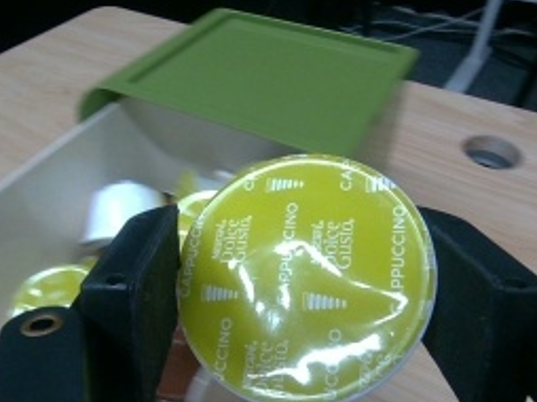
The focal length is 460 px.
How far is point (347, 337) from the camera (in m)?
0.08
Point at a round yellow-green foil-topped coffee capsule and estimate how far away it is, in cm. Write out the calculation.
Location: (307, 271)
Opposite edges: (178, 282), (434, 282)
Apparent size = 434 - 178 = 256 px
True size ~ 4.8 cm
Depth = focal length * true size / apparent size = 460 * 4.8 / 256 = 8.6 cm
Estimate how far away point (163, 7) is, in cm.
123.8
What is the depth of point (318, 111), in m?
0.22
